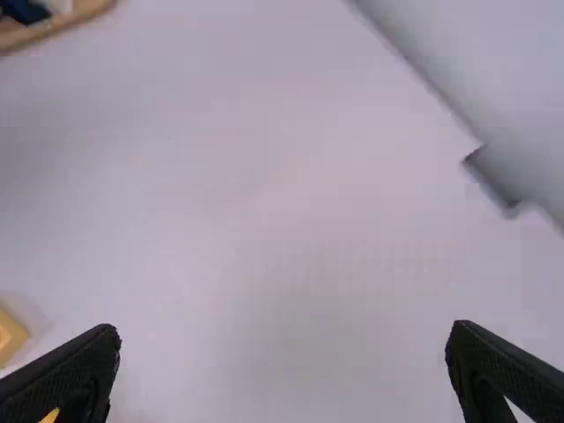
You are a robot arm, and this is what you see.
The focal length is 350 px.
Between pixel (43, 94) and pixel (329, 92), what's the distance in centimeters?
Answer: That's roughly 24.0 centimetres.
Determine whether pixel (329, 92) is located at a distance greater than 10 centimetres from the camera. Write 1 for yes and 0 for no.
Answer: 1
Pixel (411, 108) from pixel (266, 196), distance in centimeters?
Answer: About 14.8 centimetres apart.
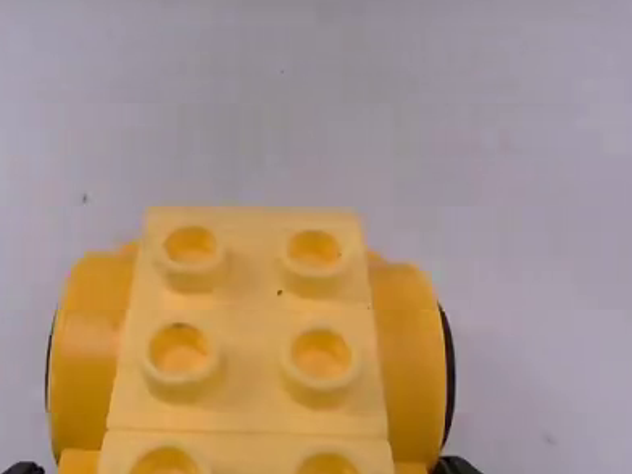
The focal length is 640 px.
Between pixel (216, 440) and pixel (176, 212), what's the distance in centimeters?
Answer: That's roughly 3.4 centimetres.
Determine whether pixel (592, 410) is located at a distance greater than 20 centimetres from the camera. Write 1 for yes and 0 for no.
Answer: 0
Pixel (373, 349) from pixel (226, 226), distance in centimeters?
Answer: About 2.6 centimetres apart.
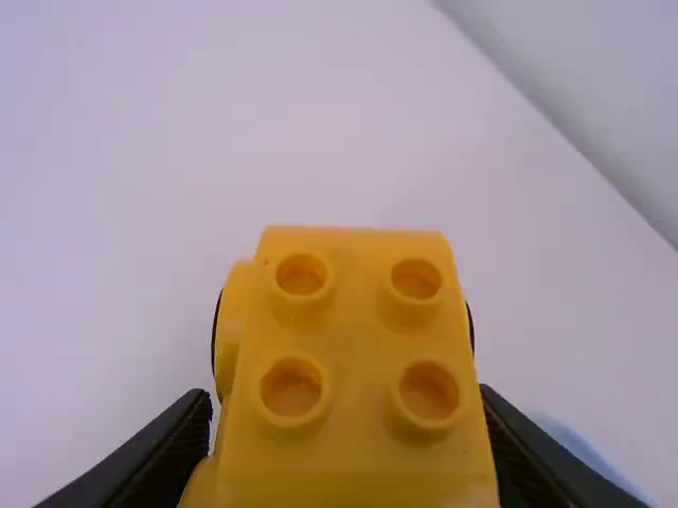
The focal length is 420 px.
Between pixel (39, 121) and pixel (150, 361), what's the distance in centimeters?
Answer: That's roughly 12.2 centimetres.
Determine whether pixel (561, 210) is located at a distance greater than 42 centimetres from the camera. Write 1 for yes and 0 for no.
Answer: 0
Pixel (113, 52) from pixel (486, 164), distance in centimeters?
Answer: About 23.0 centimetres apart.
